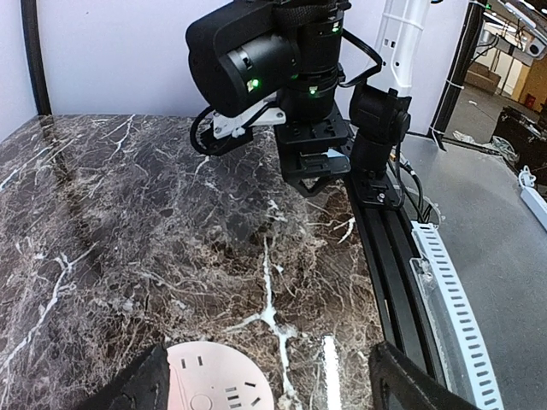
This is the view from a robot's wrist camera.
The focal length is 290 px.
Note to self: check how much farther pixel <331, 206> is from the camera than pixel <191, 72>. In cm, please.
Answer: About 20.1 centimeters
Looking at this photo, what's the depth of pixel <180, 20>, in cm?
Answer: About 50.4 centimeters
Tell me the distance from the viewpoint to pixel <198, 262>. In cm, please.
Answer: About 29.6 centimeters
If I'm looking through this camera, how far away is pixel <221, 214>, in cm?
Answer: About 35.7 centimeters
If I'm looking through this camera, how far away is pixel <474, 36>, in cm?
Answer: About 44.9 centimeters
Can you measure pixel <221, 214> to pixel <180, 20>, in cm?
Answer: About 43.7 centimeters
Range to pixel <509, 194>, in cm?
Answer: About 49.9 centimeters
